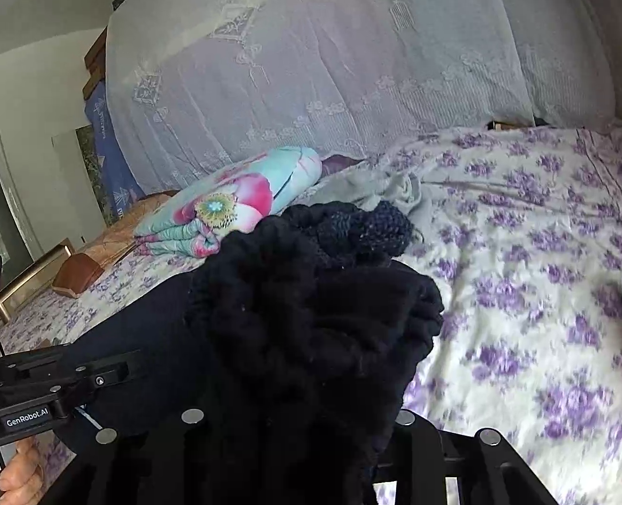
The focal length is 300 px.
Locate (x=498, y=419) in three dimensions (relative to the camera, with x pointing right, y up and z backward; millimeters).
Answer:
(143, -119, -161)

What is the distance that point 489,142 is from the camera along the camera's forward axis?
50.0cm

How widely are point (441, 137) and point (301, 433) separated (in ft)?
2.167

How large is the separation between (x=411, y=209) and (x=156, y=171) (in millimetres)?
1089

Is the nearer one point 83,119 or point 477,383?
point 477,383

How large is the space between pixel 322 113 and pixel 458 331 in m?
0.700

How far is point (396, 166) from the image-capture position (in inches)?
24.82

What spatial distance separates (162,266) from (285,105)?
0.559 metres

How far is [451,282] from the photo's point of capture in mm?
324

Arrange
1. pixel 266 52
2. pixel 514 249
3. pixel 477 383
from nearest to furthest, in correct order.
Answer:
pixel 477 383
pixel 514 249
pixel 266 52

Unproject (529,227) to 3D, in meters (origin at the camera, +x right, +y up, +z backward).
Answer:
(0.341, 0.050, -0.368)

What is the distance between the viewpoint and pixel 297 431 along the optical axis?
7.0cm

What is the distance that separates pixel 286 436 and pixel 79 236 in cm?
200.5

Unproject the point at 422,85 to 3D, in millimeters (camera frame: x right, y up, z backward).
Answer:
(255, 390, -566)

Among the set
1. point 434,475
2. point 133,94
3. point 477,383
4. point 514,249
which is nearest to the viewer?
point 434,475

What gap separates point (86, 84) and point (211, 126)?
1.344 metres

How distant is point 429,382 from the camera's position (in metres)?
0.216

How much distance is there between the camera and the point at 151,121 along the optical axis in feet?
3.189

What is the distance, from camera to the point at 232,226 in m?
0.570

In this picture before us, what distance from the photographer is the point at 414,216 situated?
435 millimetres

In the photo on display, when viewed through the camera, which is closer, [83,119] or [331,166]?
[331,166]

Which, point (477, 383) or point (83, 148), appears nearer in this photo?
point (477, 383)

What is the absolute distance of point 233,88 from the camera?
80.9 cm
